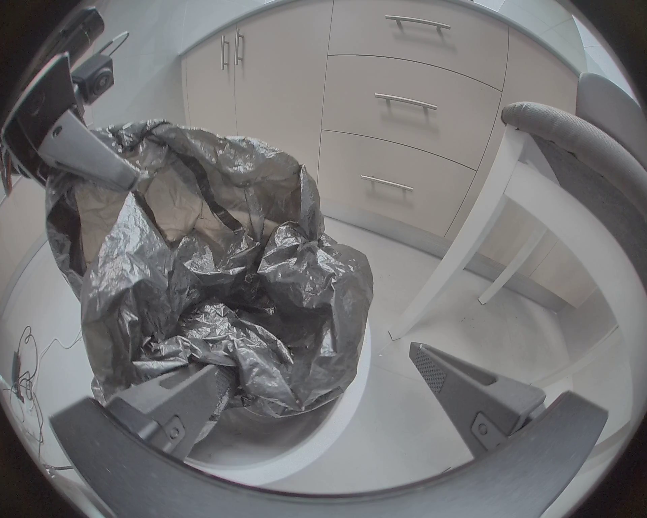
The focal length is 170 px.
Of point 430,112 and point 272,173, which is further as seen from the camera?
point 430,112

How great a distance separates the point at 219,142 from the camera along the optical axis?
0.089 metres

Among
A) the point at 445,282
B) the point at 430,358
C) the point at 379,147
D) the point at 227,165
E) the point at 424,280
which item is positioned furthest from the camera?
the point at 424,280

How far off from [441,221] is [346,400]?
0.543 meters

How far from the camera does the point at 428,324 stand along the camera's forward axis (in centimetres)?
39.2

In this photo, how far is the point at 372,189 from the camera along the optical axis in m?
0.506

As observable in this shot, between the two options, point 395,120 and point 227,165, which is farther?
point 395,120

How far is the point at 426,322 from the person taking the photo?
39.7cm

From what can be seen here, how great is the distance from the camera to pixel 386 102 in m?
0.336

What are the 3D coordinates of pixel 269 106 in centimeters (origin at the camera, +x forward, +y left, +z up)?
(45.1, 18.0, 50.8)

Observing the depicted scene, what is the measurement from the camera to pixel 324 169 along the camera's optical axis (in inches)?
20.89

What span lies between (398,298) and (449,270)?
0.829 feet

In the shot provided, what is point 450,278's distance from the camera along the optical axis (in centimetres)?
21.5

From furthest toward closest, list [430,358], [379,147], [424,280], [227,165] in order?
[424,280], [379,147], [227,165], [430,358]

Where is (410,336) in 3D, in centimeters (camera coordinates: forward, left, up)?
(36.9, -20.5, -18.1)

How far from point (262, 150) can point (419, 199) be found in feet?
1.608

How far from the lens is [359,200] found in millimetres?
549

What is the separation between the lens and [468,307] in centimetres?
43.1

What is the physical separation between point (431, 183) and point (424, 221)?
11.9 cm

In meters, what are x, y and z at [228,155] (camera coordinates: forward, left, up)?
(0.093, 0.061, 0.066)

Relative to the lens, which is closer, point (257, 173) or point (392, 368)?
point (257, 173)

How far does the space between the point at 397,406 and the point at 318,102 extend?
75.8cm

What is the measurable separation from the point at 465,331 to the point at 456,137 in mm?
501
